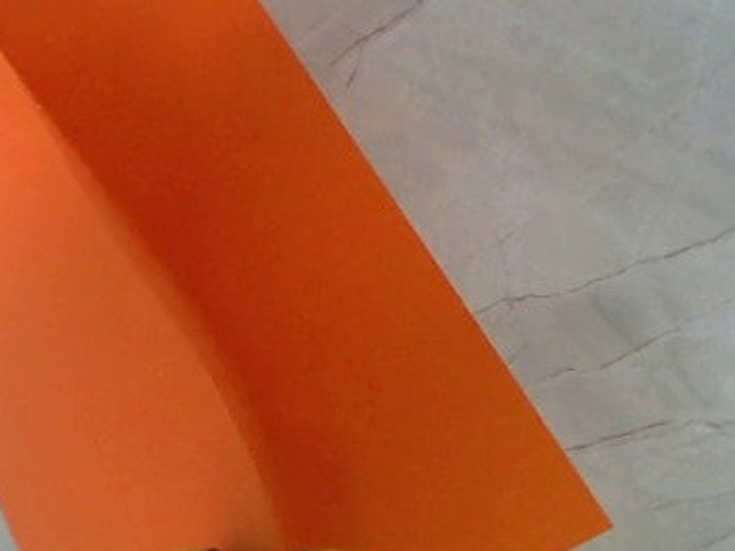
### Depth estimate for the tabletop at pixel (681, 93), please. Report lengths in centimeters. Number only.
12.9

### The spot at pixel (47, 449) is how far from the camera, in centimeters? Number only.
14.3

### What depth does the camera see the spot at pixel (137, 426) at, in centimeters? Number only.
13.5

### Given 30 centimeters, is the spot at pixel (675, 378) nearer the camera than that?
yes

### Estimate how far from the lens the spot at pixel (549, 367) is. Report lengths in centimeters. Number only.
12.9

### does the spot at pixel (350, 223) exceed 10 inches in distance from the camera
no

